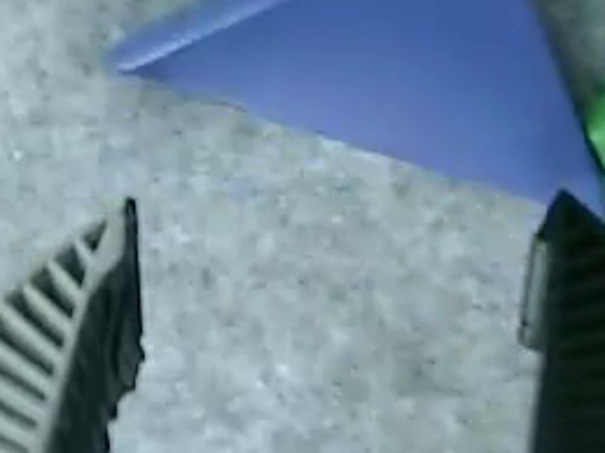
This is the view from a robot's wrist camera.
The image puts the spot at pixel <181, 178> at a depth of 140 millimetres.
The image puts the spot at pixel <283, 300> at a depth of 150 millimetres.
The spot at pixel <358, 87> is at a depth of 130 millimetres.
The spot at pixel <171, 265> sits 147 millimetres from the camera.
The spot at pixel <475, 363> sits deeper in the scene than the spot at pixel <451, 113>, by 25 millimetres.
The camera's distance to the spot at pixel <515, 206> comes out to 144 millimetres.
